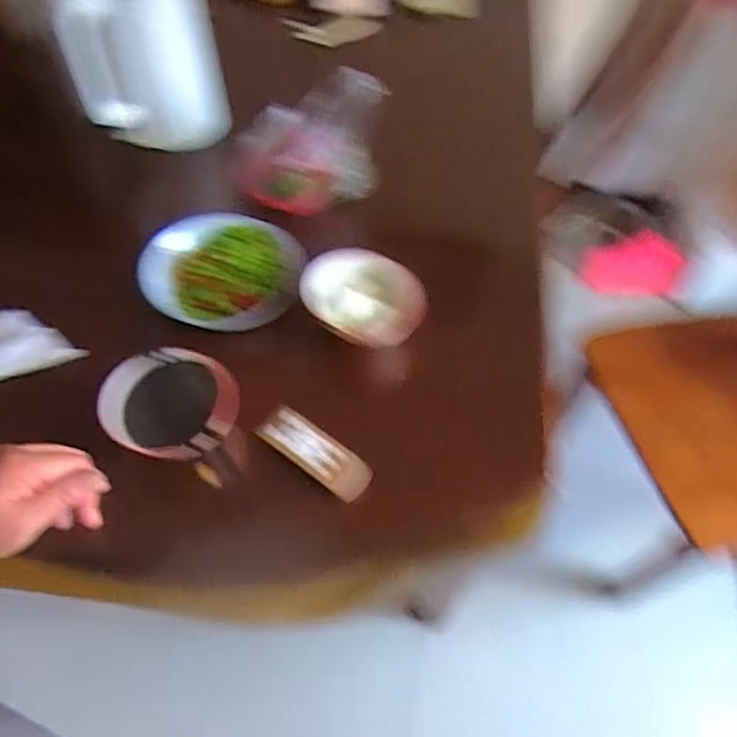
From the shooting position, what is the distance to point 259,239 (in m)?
0.785

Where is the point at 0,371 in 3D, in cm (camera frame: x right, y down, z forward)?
(-40.7, 0.3, 67.7)

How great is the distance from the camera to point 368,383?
77.0cm

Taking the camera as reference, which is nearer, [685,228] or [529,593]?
[529,593]

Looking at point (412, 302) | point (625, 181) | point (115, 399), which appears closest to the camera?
point (115, 399)

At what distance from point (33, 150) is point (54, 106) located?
132 mm

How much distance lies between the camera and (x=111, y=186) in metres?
1.366

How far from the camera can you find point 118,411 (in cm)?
64.2

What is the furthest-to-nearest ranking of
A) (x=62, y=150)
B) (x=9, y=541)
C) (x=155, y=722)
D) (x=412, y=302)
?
(x=62, y=150) → (x=155, y=722) → (x=412, y=302) → (x=9, y=541)

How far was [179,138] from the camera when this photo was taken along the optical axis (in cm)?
89.0

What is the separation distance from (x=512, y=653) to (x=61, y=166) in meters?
1.448

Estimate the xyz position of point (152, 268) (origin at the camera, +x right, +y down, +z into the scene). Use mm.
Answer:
(-258, -120, 728)

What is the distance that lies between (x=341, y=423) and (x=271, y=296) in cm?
18.6

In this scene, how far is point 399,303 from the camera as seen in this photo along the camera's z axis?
2.352 ft

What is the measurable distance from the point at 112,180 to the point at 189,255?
742 mm

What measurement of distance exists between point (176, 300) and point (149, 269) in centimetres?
5.3

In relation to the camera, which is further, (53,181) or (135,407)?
(53,181)

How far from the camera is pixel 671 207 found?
1.680m

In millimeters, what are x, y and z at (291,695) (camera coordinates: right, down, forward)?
(-157, 670, 1253)

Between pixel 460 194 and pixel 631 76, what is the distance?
21.57 inches

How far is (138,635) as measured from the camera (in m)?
1.254

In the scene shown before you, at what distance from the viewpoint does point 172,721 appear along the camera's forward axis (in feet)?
3.930

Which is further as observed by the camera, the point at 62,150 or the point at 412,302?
the point at 62,150
